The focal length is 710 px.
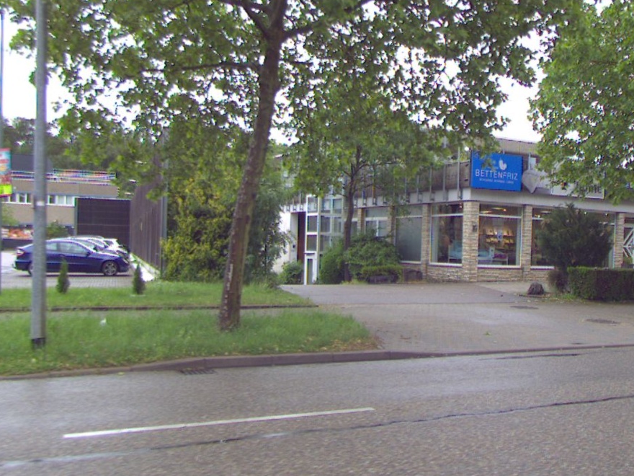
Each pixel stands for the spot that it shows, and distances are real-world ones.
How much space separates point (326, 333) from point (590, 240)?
14.8m

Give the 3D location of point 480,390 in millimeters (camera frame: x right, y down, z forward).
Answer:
(1844, 1649, 7875)

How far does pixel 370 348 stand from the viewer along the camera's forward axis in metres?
11.2

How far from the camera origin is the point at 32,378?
30.2ft

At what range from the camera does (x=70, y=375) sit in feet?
30.1

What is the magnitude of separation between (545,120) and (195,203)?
1196 cm

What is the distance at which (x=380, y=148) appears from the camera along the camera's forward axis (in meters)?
29.8

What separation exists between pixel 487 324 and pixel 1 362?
927cm

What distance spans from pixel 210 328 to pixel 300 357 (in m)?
1.70

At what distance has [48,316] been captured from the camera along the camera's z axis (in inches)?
439

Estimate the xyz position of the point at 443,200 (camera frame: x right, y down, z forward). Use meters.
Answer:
(6.55, -1.87, 36.57)

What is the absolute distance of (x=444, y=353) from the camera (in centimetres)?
1114

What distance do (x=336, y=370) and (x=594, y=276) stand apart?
1484 centimetres

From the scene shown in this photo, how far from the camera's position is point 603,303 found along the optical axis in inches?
780

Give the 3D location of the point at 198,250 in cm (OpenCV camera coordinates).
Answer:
(-360, 37, 2175)

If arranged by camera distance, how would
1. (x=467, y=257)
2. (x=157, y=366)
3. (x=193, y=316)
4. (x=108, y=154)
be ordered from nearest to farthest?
(x=157, y=366) < (x=193, y=316) < (x=108, y=154) < (x=467, y=257)

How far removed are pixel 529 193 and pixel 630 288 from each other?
31.9 feet

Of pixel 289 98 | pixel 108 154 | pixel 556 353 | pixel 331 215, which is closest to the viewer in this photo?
pixel 556 353

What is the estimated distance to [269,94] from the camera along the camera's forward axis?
12275 mm

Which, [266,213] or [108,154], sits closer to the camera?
[108,154]

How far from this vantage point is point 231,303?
1204 centimetres

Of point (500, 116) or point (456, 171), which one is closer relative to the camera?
point (500, 116)

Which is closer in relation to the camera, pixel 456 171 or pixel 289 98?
pixel 289 98
